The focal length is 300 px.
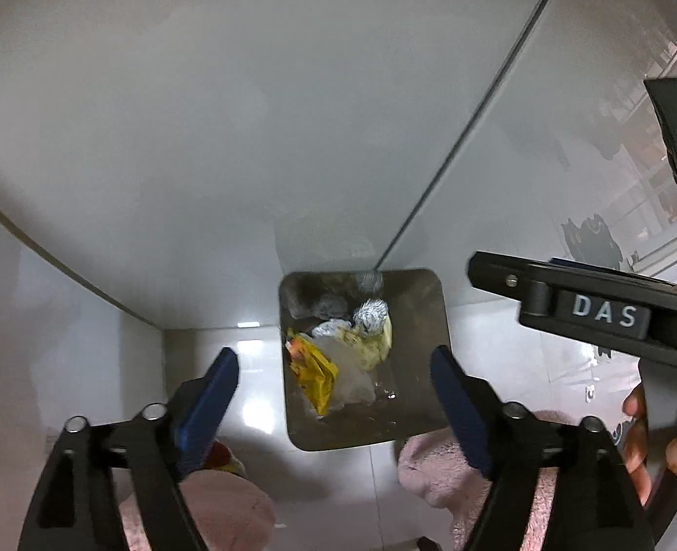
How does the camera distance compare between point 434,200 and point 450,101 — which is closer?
point 450,101

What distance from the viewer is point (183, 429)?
2.50 inches

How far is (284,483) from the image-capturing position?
53.8 centimetres

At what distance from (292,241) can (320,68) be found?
175 millimetres

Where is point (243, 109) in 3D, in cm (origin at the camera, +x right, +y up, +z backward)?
(-4.8, 8.4, -13.1)

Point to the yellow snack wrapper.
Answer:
(314, 373)

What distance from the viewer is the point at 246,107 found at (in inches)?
5.16

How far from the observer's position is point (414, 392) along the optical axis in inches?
12.83

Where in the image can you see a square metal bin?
(414, 412)

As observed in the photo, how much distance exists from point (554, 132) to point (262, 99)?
192 mm

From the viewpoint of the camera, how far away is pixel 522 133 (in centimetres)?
15.8

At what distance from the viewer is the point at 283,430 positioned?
1.898ft

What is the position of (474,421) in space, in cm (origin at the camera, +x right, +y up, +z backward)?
(3.9, -4.2, -7.3)

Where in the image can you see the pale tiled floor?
(215, 344)

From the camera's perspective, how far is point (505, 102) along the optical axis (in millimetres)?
135

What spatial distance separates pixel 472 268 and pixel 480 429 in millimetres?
90

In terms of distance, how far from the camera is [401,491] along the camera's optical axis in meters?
0.563

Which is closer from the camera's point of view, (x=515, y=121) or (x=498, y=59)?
(x=498, y=59)

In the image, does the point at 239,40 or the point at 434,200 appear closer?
the point at 239,40

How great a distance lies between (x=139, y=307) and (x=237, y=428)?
13.33 inches
